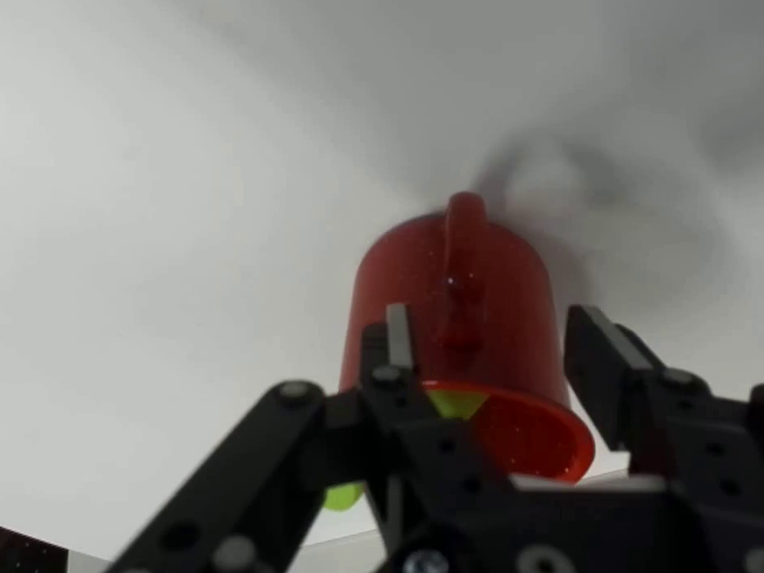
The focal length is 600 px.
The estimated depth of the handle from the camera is 0.18 meters.
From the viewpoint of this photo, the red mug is 0.19 meters away.
